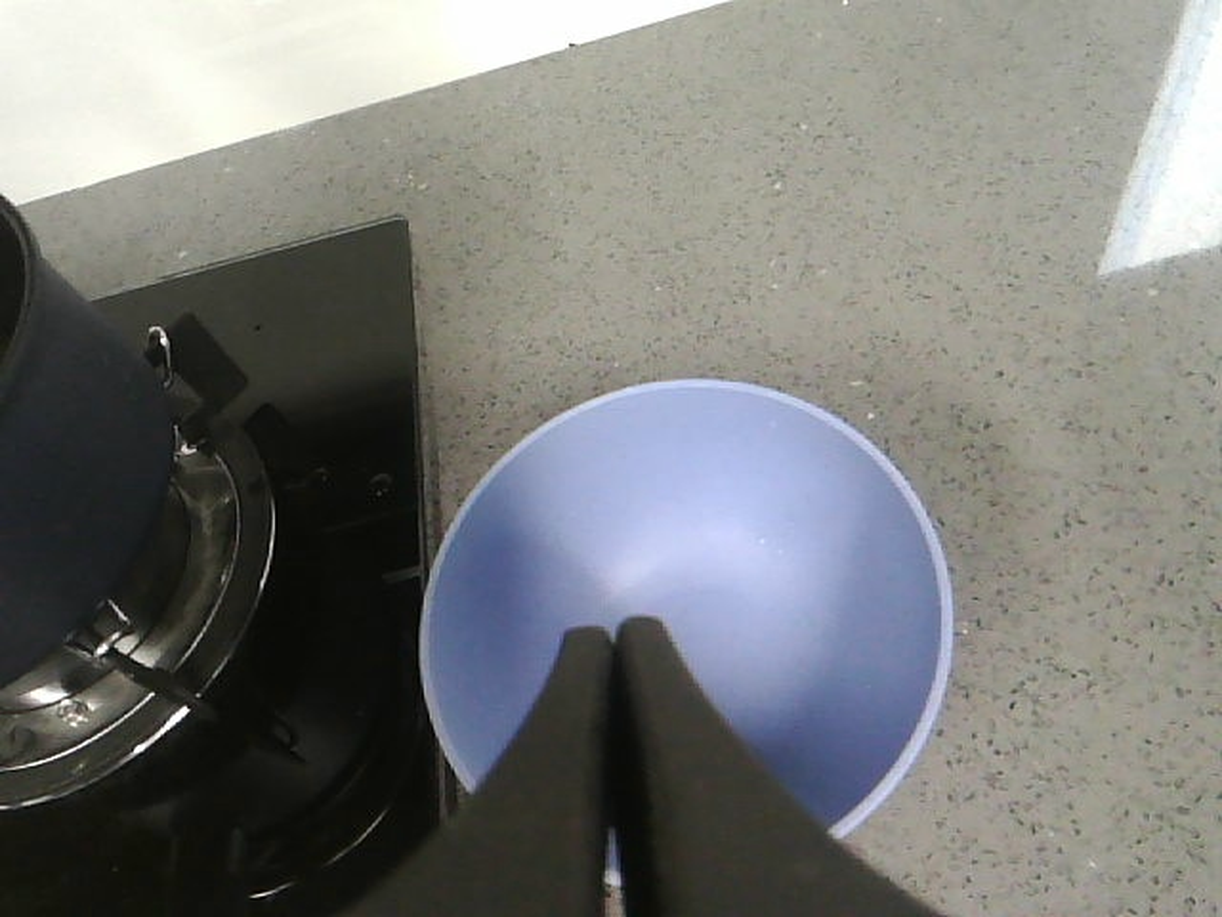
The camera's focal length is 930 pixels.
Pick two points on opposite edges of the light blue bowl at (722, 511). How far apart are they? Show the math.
Actual size ≈ 15.0 cm
Opposite edges: (435, 564), (952, 631)
Apparent size = √((952 − 435)² + (631 − 564)²) = 521 px
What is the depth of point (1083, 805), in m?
0.28
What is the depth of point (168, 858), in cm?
32.5
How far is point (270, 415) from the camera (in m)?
0.43
